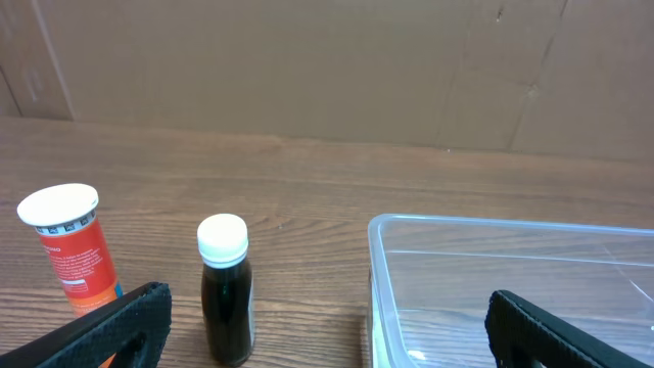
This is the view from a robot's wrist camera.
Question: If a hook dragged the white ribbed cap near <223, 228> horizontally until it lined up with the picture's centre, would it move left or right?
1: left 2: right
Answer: 2

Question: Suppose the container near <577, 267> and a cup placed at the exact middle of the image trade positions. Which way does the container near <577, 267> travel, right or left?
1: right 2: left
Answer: 2

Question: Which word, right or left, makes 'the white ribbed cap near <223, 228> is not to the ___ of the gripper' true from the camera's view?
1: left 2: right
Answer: 2

